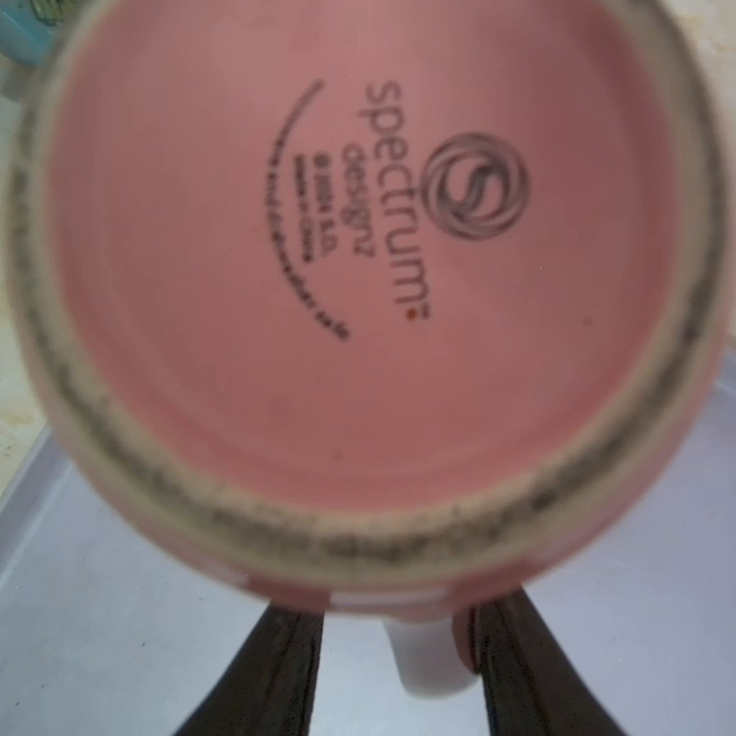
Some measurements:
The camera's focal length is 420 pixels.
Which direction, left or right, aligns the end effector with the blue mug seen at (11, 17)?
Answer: left
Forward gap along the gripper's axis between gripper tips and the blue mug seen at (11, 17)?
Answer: The blue mug seen at (11, 17): 119 mm.
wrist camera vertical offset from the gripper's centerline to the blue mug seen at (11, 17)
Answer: Approximately 119 mm up.
